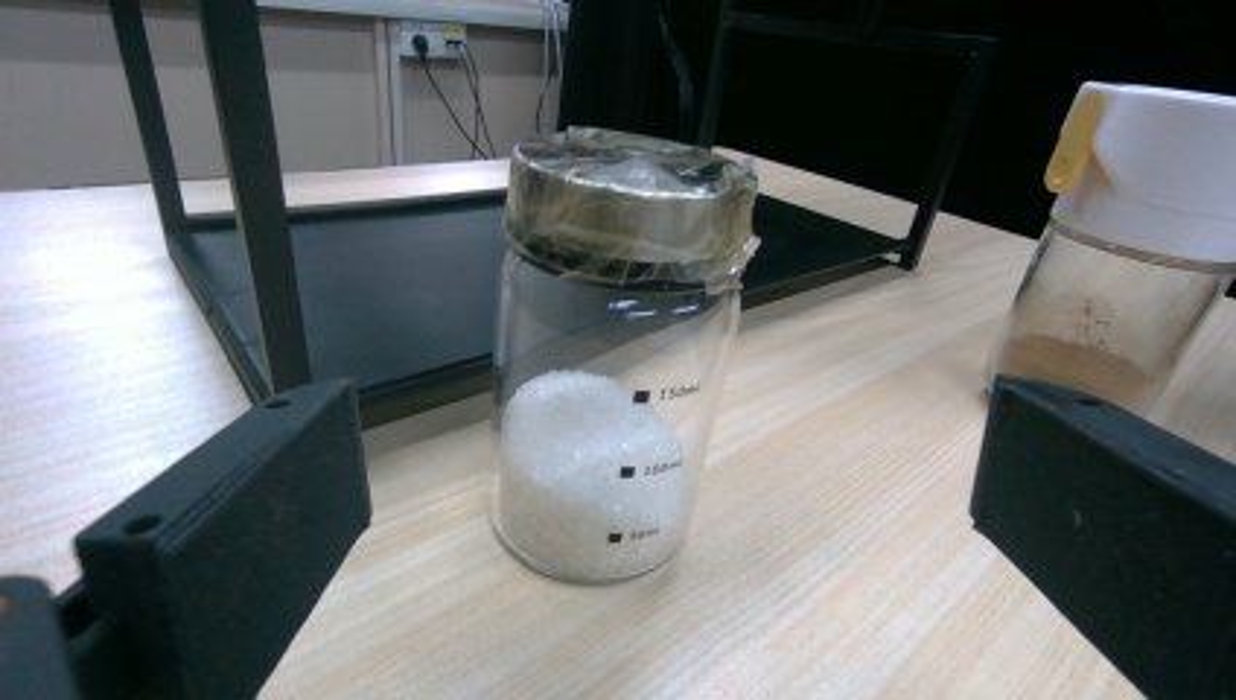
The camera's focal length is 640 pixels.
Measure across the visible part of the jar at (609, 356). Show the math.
Physical size ≈ 6.2 cm
Edges: (496, 348), (723, 366)
Size in the image = √((723 - 496)² + (366 - 348)²) = 228 px
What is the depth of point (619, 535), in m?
0.177
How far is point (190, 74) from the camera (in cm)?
130.6
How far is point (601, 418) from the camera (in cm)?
16.0
